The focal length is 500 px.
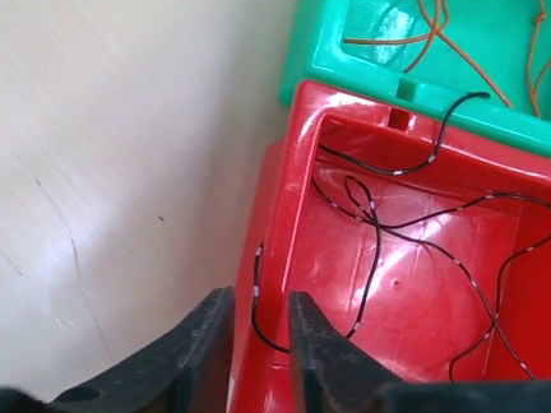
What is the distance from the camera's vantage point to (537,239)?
25.3 centimetres

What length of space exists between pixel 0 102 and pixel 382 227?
0.586 ft

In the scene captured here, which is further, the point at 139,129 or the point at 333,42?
the point at 139,129

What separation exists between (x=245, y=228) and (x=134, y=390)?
0.160 m

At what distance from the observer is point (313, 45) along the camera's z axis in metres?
0.166

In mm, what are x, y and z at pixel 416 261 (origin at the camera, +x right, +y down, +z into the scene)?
(72, 29, 254)

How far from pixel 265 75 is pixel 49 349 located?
15.6 cm

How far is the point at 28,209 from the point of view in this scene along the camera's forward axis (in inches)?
8.25

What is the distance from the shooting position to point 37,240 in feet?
0.690

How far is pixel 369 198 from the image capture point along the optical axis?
24.6 cm

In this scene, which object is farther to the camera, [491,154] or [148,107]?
[148,107]

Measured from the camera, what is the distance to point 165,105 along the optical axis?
0.735 ft

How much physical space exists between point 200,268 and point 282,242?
8.4 centimetres

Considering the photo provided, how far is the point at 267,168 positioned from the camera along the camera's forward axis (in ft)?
0.711

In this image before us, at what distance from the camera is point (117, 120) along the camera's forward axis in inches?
8.62

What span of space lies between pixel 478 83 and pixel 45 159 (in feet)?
0.700

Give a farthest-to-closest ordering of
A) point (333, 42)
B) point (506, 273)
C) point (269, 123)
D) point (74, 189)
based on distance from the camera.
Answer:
1. point (506, 273)
2. point (269, 123)
3. point (74, 189)
4. point (333, 42)

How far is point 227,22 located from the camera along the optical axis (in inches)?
9.10

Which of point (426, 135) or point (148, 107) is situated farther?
point (148, 107)

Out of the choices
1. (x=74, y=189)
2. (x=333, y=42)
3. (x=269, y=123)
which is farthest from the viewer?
(x=269, y=123)

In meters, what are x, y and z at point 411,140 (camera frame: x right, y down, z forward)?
(0.046, -0.022, 0.171)

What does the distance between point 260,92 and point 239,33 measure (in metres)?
0.028

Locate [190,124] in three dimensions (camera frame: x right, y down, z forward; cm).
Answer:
(-3.8, -3.6, 22.7)
